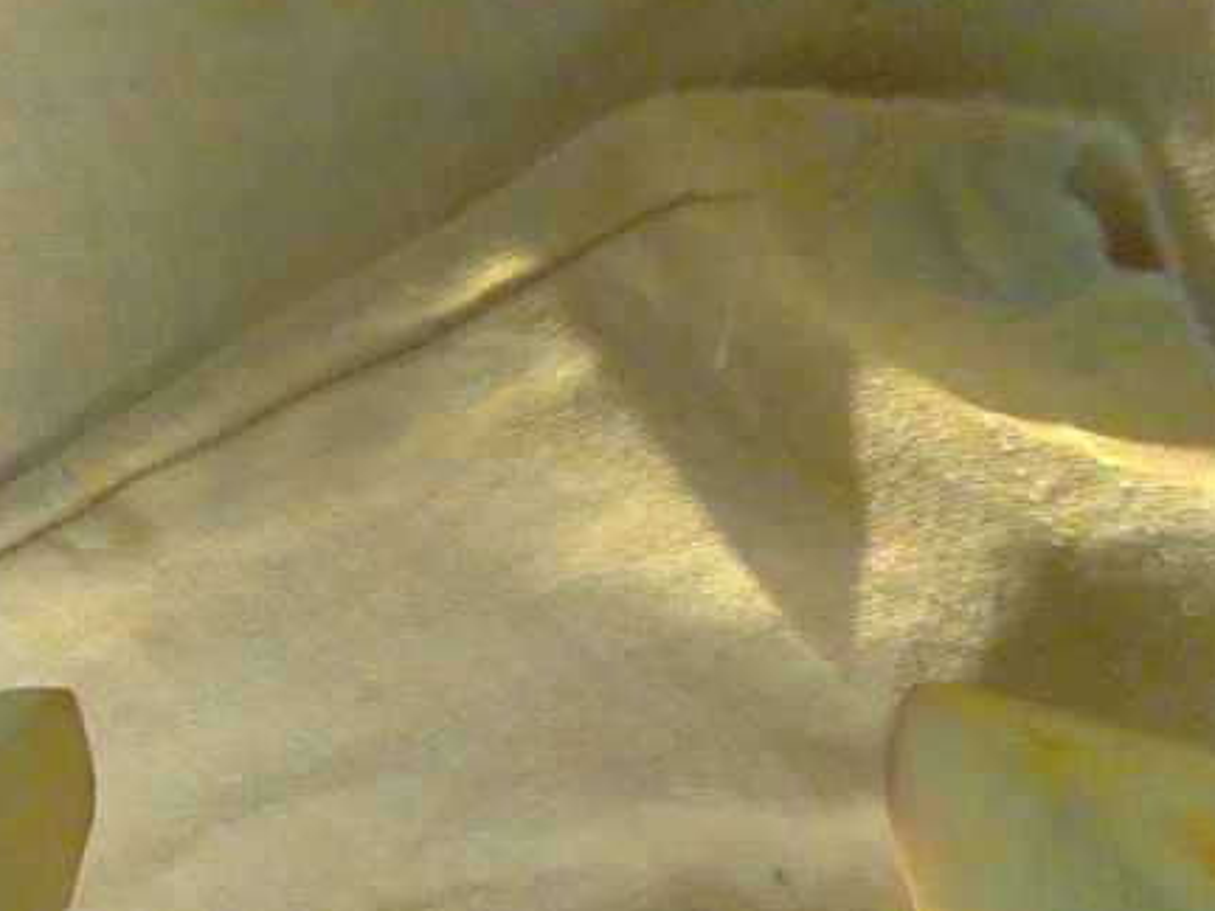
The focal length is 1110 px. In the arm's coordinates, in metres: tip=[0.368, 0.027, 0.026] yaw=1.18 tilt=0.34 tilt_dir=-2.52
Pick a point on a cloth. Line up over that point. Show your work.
Cloth: at (52, 12)
Going straight down, the gripper lands at: (531, 647)
Offset right in the picture ~ -0.045 m
Offset up in the picture ~ 0.059 m
Picture right, in the arm's axes = (cos(yaw), sin(yaw)) = (cos(1.18), sin(1.18)) = (0.381, 0.925)
Picture up, in the arm's axes = (-sin(yaw), cos(yaw)) = (-0.925, 0.381)
Move = offset right * picture right + offset up * picture up = -0.045 * (0.381, 0.925) + 0.059 * (-0.925, 0.381) = (-0.072, -0.019) m
Target = tip + move = (0.368, 0.027) + (-0.072, -0.019) = (0.296, 0.008) m
Length of the move = sqrt((-0.072)**2 + (-0.019)**2) = 0.074 m
Lined up to begin with (within 0.02 m)? 0.074 >= 0.02, so no
